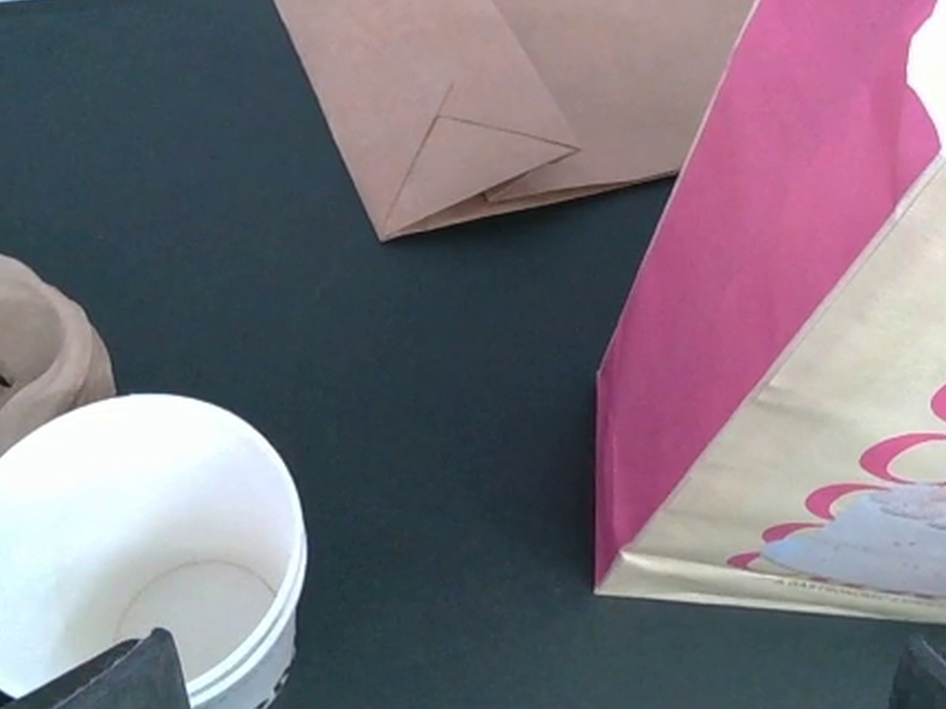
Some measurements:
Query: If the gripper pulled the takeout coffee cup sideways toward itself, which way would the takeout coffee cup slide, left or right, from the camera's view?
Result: right
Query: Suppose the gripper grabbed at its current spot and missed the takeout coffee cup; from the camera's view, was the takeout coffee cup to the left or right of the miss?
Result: left
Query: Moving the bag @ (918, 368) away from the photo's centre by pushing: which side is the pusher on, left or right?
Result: left
